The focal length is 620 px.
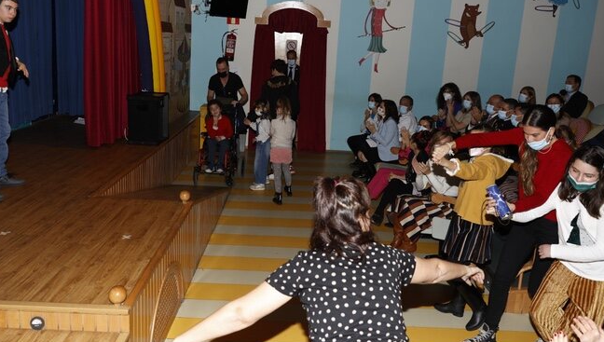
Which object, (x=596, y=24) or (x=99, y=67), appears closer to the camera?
(x=99, y=67)

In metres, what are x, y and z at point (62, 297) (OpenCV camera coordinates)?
(-1.28, 0.68, 3.34)

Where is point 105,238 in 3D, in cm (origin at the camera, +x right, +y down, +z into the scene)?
(-137, 47, 438)

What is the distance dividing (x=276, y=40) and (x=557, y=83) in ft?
17.0

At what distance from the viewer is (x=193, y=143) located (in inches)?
408

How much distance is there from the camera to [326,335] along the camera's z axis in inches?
82.5

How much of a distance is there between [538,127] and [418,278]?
79.7 inches

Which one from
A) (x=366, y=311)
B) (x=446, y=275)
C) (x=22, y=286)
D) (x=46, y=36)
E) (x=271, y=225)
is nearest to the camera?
(x=366, y=311)

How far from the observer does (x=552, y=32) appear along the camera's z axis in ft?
36.8

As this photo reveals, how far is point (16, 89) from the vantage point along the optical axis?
7947 mm

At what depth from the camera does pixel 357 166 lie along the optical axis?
32.7 ft

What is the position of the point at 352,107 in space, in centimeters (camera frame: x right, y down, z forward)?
(93, -116, 1138)

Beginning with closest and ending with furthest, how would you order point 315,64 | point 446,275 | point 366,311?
point 366,311
point 446,275
point 315,64

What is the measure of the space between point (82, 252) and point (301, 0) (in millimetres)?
7793

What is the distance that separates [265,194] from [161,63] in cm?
233

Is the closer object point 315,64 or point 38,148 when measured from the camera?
point 38,148

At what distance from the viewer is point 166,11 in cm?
896

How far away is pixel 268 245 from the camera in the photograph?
248 inches

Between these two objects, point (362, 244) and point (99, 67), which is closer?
point (362, 244)

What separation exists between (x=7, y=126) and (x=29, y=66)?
11.5ft

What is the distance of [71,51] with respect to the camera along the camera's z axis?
993 centimetres

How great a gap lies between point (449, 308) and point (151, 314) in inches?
93.5

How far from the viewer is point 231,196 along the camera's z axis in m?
8.04
